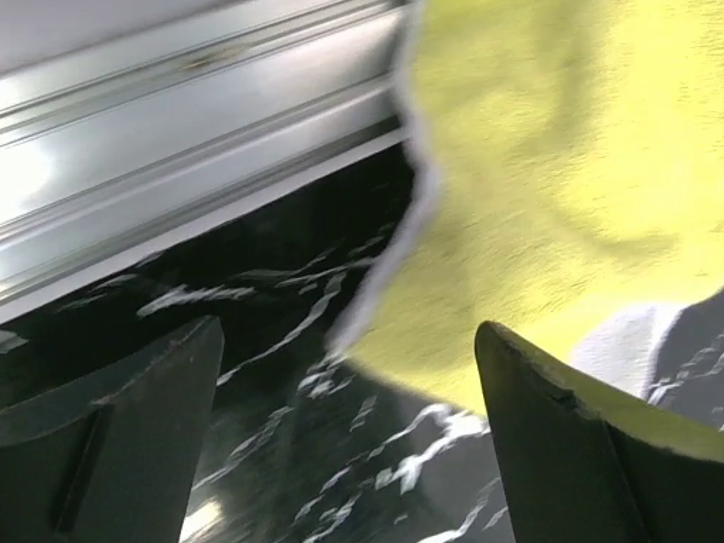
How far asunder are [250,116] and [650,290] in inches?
5.28

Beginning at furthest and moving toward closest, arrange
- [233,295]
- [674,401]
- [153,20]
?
[674,401] > [233,295] > [153,20]

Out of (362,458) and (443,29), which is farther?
(362,458)

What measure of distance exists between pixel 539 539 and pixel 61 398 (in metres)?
0.09

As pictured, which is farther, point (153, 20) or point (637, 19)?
point (637, 19)

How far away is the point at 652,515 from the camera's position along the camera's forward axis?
0.06 meters

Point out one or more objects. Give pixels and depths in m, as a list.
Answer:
- yellow towel (593,127): 0.158 m

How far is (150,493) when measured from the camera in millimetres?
97

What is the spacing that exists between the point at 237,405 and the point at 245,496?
3.1 centimetres

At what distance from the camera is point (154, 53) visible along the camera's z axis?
128 millimetres

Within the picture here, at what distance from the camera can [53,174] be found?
12.6 centimetres

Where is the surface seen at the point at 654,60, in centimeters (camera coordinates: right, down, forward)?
(8.6, -6.2, 16.2)

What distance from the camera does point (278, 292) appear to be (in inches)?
6.27

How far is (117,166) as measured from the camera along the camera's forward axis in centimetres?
13.2

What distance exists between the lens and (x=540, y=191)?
160 millimetres

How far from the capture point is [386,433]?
0.19m

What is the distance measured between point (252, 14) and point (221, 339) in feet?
0.27

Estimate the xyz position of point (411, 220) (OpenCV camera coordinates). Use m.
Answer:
(0.015, -0.015, 0.166)
